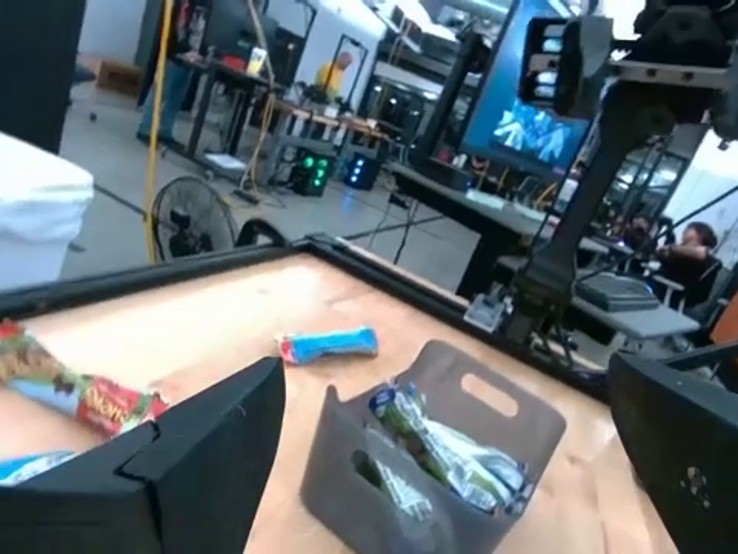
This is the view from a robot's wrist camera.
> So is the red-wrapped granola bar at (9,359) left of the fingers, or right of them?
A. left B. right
A
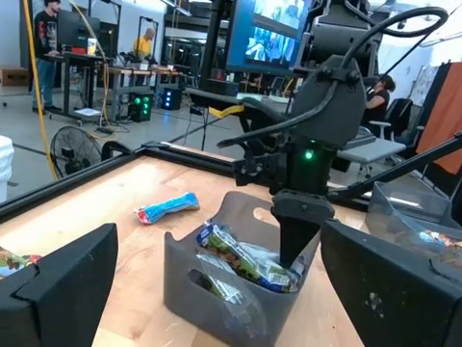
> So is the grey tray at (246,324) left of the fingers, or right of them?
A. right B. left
A
